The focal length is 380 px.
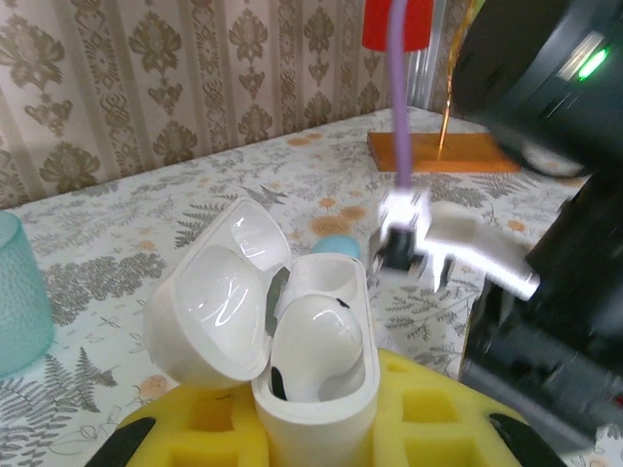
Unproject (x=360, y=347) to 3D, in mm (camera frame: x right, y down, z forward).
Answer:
(8, 19, 63)

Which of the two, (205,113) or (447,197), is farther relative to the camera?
(205,113)

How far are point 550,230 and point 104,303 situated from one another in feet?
1.069

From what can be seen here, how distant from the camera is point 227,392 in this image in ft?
0.226

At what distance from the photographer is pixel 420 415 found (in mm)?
70

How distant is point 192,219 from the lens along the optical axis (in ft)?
1.414

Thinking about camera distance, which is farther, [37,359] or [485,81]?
[37,359]

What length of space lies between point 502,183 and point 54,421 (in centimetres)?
54.6

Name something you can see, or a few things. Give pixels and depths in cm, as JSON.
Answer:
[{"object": "white charging case", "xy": [313, 390], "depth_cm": 6.1}]

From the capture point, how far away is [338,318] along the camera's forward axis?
0.060 meters

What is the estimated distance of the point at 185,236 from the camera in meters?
0.402

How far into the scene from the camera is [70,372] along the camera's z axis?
26.2cm

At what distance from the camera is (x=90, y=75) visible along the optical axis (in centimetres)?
45.7

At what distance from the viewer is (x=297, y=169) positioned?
55.0cm

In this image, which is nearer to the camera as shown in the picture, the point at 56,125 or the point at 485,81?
the point at 485,81

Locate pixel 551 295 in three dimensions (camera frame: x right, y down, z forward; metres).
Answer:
(0.098, 0.025, 0.156)

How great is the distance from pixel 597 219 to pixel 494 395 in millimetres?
85

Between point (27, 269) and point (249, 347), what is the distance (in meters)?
0.246
